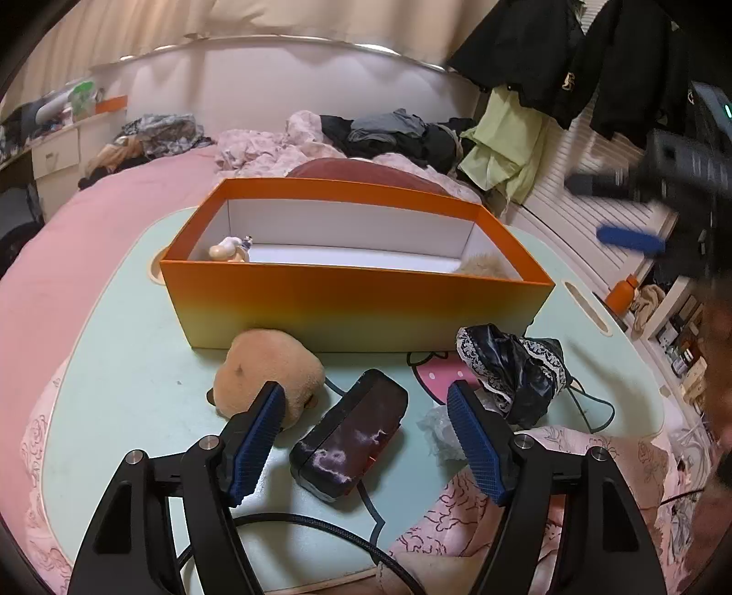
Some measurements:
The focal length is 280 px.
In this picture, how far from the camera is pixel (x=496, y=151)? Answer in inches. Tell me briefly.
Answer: Measured from the camera, pixel (x=496, y=151) is 35.0 inches away.
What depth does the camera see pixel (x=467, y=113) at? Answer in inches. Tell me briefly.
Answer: Pixel (x=467, y=113) sits 46.7 inches from the camera.
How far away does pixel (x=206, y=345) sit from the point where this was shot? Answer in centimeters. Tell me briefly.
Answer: Measured from the camera, pixel (x=206, y=345) is 15.9 centimeters away.
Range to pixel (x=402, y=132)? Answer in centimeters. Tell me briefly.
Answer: Seen from the camera, pixel (x=402, y=132) lies at a depth of 94.5 centimeters.
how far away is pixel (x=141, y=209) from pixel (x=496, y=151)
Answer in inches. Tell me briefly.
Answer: From pixel (x=496, y=151) to pixel (x=141, y=209) it is 48.4 inches.
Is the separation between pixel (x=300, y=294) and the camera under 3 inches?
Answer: no
